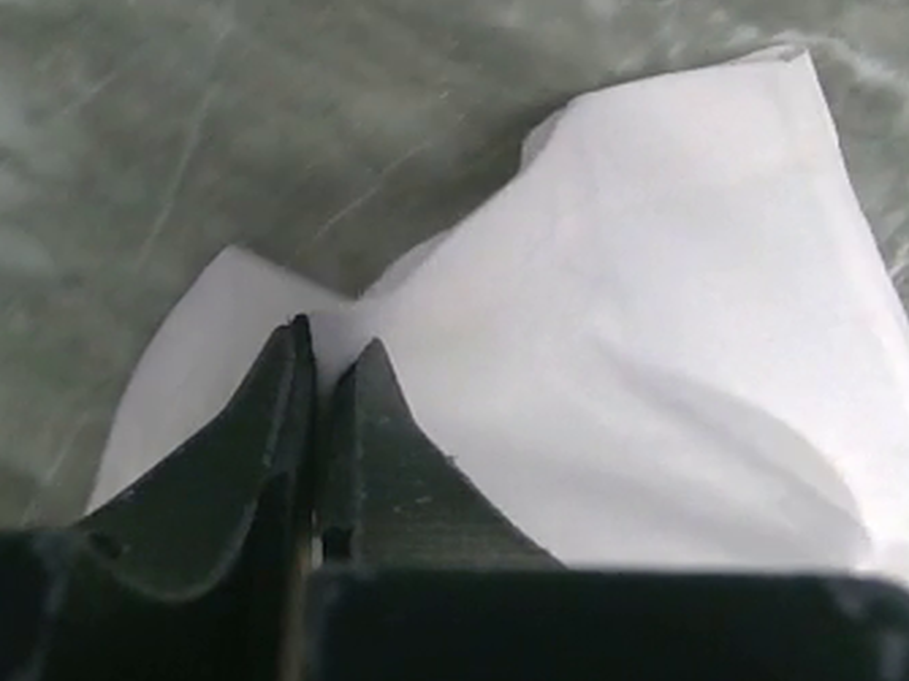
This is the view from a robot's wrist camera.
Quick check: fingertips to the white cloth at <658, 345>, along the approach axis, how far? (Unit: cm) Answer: 5.0 cm or so.
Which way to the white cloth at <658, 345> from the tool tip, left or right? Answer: Hmm, right.
